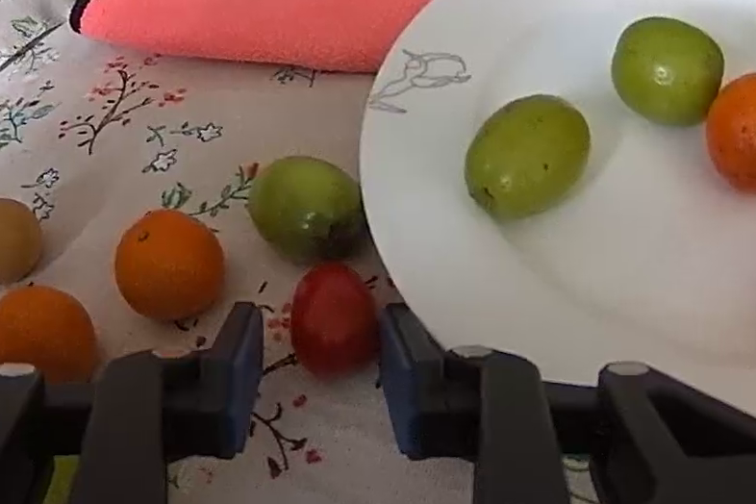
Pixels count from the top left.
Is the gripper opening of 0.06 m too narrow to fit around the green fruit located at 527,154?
no

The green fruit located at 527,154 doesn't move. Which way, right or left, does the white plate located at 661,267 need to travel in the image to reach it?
left

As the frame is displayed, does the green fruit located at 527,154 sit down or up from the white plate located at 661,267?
up

